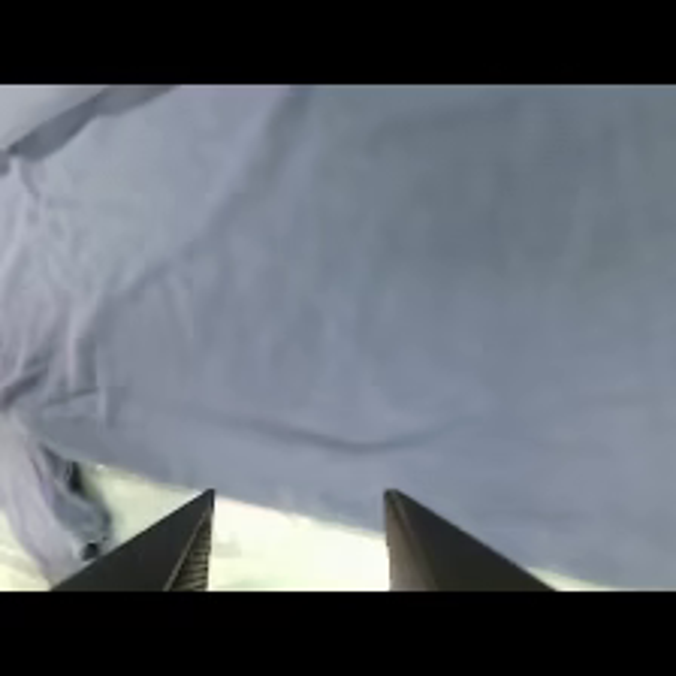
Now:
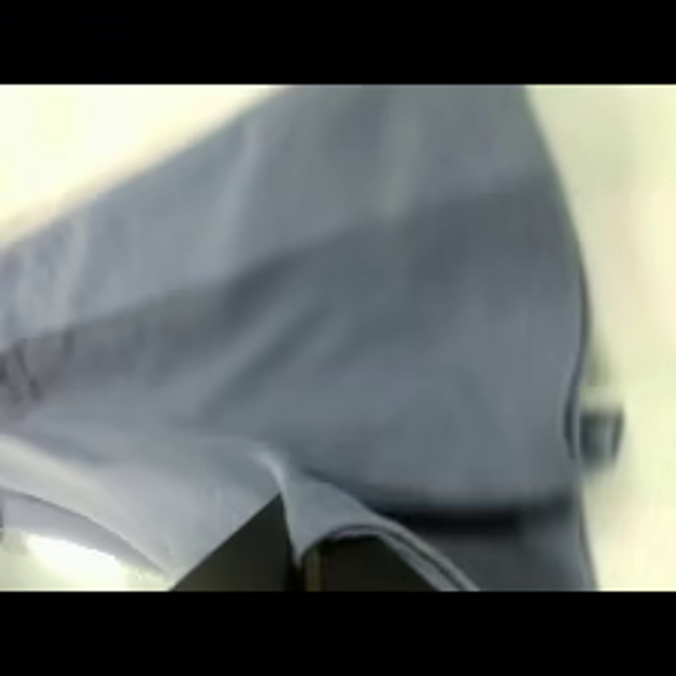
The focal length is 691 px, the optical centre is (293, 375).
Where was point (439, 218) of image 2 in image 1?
out of view
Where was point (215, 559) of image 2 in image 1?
on the gripper
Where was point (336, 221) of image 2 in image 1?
out of view
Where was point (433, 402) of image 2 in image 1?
out of view
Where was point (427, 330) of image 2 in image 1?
out of view
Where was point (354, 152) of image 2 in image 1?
out of view
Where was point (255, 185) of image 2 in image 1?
out of view
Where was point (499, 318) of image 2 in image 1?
out of view
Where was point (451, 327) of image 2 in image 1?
out of view
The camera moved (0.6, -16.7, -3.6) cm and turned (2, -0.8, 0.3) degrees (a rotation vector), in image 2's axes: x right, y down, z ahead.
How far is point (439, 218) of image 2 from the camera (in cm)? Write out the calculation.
Match in image 1: out of view, so can't triangulate
Depth by eye ≈ 21.0 cm
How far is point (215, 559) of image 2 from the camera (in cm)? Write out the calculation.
Match in image 1: it moves with the camera, so can't triangulate
Depth by eye ≈ 14.4 cm
